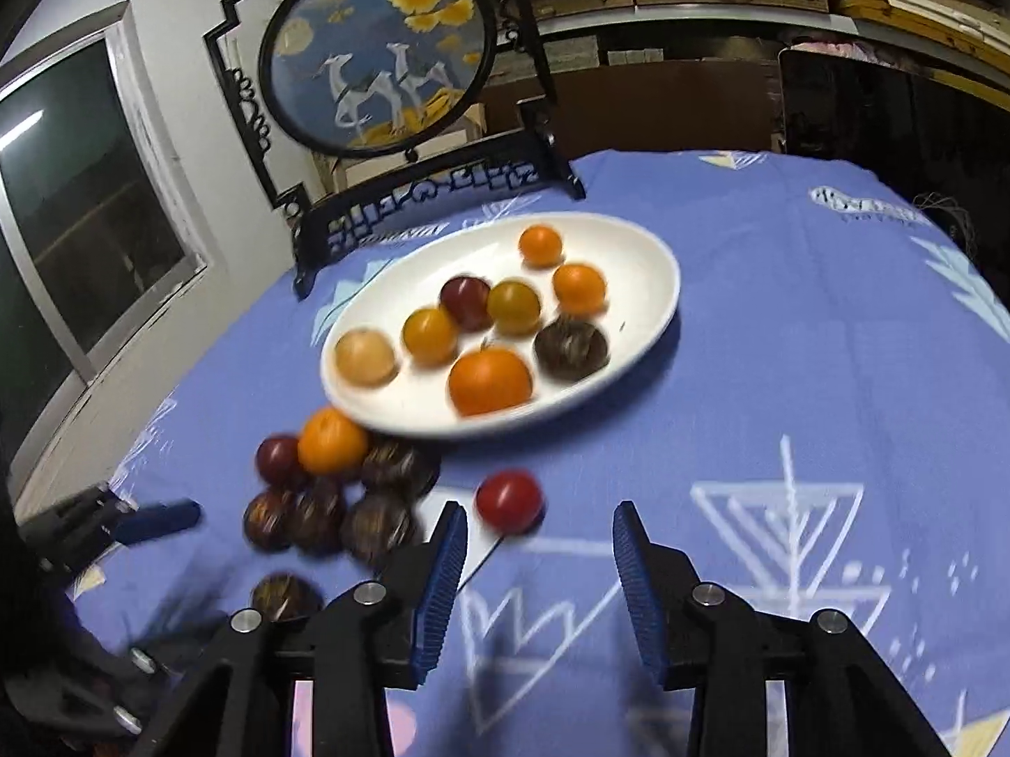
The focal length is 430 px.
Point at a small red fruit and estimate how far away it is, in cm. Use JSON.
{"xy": [509, 497], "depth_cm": 18.0}
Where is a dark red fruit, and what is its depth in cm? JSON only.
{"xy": [281, 457], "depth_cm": 22.2}
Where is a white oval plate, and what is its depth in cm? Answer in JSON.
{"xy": [643, 271], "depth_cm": 29.0}
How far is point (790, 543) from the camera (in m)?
0.15
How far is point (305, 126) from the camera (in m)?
0.40
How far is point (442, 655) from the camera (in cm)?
15.4
